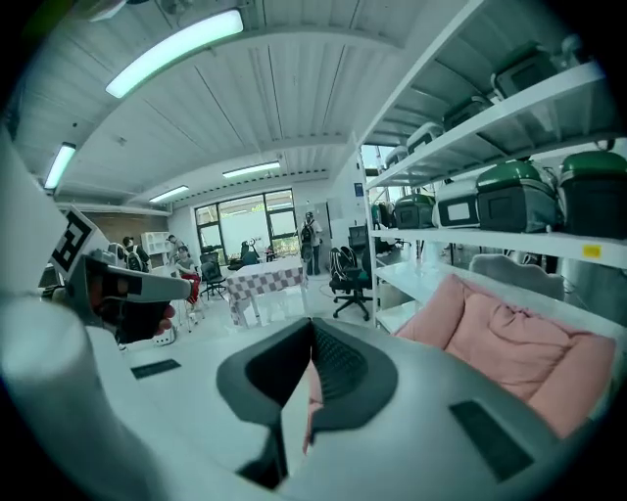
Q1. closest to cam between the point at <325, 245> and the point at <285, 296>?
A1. The point at <285, 296>

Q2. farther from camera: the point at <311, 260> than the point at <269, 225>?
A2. No

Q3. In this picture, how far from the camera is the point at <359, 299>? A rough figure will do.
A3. Roughly 1.8 meters

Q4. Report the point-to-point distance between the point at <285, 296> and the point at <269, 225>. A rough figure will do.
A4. Roughly 2.5 meters

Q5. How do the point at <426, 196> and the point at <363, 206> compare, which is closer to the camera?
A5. The point at <426, 196>

